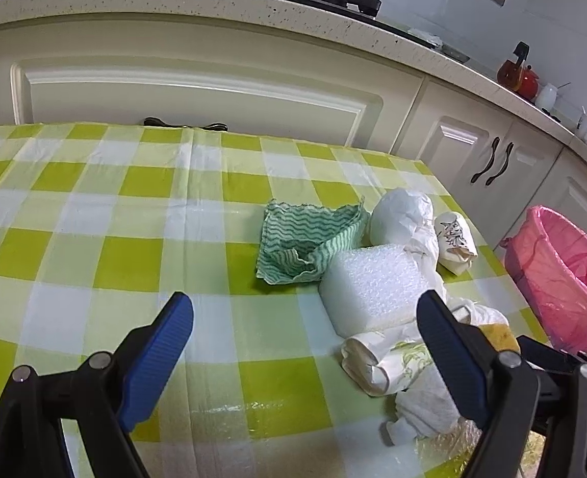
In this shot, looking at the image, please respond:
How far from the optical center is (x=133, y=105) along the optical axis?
15.33 inches

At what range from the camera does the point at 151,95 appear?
38.7 cm

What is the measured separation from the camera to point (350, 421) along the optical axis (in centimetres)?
19.3

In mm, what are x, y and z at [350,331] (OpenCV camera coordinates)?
(41, 68, 224)

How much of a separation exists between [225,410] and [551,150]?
0.96m

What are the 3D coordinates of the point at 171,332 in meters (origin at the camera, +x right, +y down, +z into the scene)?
(-0.042, 0.033, 0.099)

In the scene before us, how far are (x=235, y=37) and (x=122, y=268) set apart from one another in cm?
32.0

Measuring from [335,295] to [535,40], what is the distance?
138.8cm

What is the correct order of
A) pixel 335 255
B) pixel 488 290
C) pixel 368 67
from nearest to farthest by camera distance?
pixel 335 255, pixel 488 290, pixel 368 67

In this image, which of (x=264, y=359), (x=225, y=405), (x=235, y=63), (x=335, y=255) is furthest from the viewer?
(x=235, y=63)

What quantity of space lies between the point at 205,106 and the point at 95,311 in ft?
1.10

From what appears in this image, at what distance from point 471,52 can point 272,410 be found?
1359 millimetres

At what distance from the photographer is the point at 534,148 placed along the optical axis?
62.7 centimetres

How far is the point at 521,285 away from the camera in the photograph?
349mm

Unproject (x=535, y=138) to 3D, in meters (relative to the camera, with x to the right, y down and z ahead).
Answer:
(0.617, -0.242, 0.598)

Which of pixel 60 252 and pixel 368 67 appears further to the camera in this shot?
pixel 368 67

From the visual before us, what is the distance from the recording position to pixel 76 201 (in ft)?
0.86

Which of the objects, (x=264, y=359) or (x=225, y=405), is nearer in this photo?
(x=225, y=405)

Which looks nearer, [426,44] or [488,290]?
[488,290]

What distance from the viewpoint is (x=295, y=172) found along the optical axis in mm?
401

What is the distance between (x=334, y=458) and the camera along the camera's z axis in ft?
0.56

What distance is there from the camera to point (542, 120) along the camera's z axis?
52.3cm

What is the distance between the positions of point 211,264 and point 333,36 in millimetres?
327
